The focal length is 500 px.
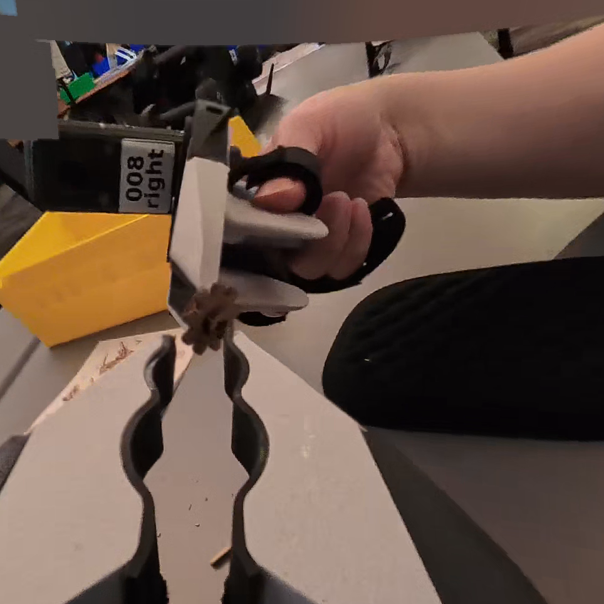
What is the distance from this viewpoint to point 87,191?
0.27 meters

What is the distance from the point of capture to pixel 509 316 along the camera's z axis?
0.31 m

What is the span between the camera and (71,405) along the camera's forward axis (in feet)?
0.31

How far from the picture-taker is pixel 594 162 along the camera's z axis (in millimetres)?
332

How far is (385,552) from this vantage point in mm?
71

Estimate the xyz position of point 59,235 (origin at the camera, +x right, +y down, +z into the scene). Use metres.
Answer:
(-0.330, -0.087, 0.654)

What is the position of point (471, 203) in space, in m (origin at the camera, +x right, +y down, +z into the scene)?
(0.133, -0.075, 0.475)

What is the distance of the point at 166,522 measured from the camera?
0.28 meters

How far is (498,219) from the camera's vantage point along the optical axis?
43.7 centimetres

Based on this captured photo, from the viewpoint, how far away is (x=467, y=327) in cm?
31.5

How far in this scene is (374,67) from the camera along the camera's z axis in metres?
1.06

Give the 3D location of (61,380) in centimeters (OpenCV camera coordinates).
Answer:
(-24.9, 8.1, 47.7)
